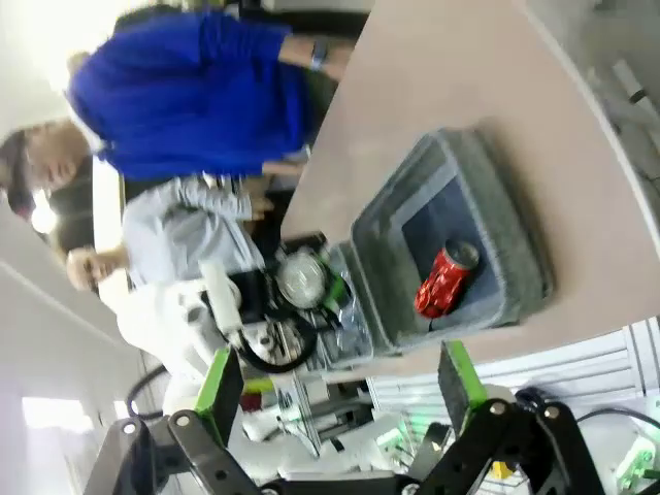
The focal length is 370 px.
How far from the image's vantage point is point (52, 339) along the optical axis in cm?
237.7

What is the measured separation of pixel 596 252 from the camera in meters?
0.305

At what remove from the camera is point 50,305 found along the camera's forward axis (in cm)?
250.5

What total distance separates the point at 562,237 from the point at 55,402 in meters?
3.104

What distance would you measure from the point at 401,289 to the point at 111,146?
779 millimetres

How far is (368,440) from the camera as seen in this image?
3.409ft

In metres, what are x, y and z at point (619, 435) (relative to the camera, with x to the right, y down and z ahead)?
(0.391, 0.245, 0.351)

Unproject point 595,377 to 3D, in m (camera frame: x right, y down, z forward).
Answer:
(0.396, 0.184, 0.436)

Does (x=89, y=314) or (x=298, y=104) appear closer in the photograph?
(x=298, y=104)

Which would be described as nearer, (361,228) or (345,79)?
(361,228)

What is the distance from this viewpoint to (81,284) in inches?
45.09

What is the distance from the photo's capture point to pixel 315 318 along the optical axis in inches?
17.82

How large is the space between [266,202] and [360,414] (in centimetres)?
179.9

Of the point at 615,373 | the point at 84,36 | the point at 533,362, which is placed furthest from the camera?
the point at 84,36

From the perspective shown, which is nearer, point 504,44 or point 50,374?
point 504,44

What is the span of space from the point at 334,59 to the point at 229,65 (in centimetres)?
24.9

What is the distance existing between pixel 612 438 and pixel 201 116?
1016mm

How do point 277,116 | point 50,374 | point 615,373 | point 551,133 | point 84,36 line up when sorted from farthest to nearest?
1. point 84,36
2. point 50,374
3. point 277,116
4. point 615,373
5. point 551,133

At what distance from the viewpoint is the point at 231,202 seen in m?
1.310

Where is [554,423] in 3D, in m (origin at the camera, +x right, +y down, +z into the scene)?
(0.065, 0.049, 0.086)

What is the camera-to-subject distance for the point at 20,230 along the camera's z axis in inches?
85.86

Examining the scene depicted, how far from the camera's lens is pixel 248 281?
453 mm

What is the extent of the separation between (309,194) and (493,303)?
700 mm
